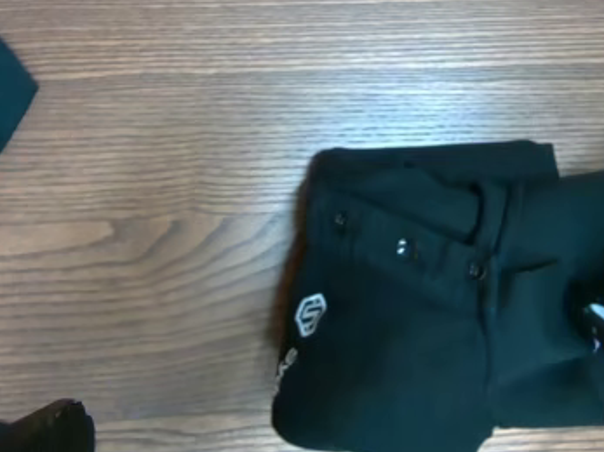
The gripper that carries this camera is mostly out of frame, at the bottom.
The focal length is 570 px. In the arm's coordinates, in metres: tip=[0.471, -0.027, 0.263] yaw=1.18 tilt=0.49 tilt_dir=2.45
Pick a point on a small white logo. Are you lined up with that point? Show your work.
Small white logo: pixel (314, 306)
Spot straight below the gripper: (299, 297)
Offset right in the picture ~ 0.007 m
Offset up in the picture ~ -0.005 m
Picture right, in the arm's axes = (cos(yaw), sin(yaw)) = (cos(1.18), sin(1.18)) = (0.381, 0.925)
Picture up, in the arm's axes = (-sin(yaw), cos(yaw)) = (-0.925, 0.381)
Move = offset right * picture right + offset up * picture up = 0.007 * (0.381, 0.925) + (-0.005) * (-0.925, 0.381) = (0.007, 0.005) m
Goal = tip + move = (0.471, -0.027) + (0.007, 0.005) = (0.478, -0.022) m
Length of the move = sqrt(0.007**2 + 0.005**2) = 0.009 m
Lined up (within 0.02 m)? 0.009 < 0.02, so yes
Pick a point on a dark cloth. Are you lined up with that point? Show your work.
Dark cloth: pixel (456, 240)
Spot straight below the gripper: (299, 297)
Offset right in the picture ~ 0.077 m
Offset up in the picture ~ 0.033 m
Picture right, in the arm's axes = (cos(yaw), sin(yaw)) = (cos(1.18), sin(1.18)) = (0.381, 0.925)
Picture up, in the arm's axes = (-sin(yaw), cos(yaw)) = (-0.925, 0.381)
Move = offset right * picture right + offset up * picture up = 0.077 * (0.381, 0.925) + 0.033 * (-0.925, 0.381) = (-0.001, 0.084) m
Goal = tip + move = (0.471, -0.027) + (-0.001, 0.084) = (0.470, 0.057) m
Length of the move = sqrt((-0.001)**2 + 0.084**2) = 0.084 m
Lined up (within 0.02 m)? 0.084 >= 0.02, so no
